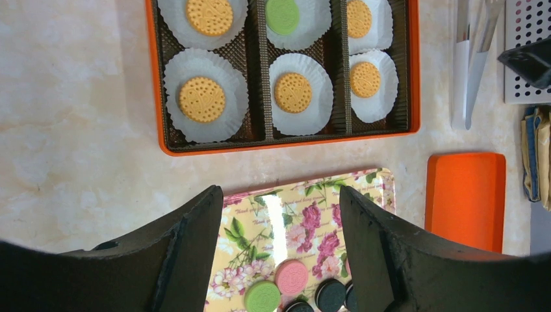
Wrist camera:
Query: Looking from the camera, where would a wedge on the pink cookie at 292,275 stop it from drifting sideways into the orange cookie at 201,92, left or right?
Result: Left
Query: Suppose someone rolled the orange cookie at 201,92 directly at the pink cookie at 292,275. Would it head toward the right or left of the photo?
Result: Right
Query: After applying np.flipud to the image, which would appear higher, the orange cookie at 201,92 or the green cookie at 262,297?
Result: The green cookie
